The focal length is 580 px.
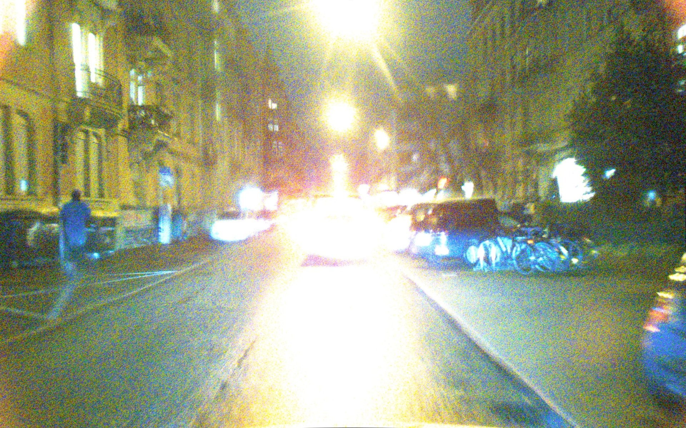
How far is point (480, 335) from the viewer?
735 cm

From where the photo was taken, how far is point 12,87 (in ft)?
46.4

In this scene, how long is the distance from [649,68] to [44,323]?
16.9m

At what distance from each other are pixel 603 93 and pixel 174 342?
15682 mm

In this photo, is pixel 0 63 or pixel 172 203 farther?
pixel 172 203

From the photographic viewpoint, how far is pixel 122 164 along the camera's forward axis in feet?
69.3

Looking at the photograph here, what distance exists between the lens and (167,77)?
27.3 metres

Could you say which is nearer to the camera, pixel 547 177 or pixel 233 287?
pixel 233 287

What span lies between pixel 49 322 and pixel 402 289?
19.7 ft

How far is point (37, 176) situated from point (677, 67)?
1836 centimetres

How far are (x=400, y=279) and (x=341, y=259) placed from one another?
12.2 ft

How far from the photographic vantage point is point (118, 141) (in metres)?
20.8

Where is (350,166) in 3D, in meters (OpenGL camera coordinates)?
(0.18, 3.71, -50.88)

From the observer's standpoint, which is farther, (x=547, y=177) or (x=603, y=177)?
(x=547, y=177)

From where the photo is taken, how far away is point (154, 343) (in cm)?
640

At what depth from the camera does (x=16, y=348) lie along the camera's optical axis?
6.34 metres

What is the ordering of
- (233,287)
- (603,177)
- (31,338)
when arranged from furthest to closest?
1. (603,177)
2. (233,287)
3. (31,338)

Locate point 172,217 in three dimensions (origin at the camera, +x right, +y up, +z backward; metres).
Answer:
(-7.73, -0.30, -25.33)

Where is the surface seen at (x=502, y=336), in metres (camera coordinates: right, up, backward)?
(1.88, -1.47, -7.06)

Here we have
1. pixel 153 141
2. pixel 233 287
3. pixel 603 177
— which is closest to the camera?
pixel 233 287

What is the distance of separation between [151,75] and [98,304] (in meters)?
16.8

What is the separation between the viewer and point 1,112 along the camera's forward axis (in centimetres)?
1401

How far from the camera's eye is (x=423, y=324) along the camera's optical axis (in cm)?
782
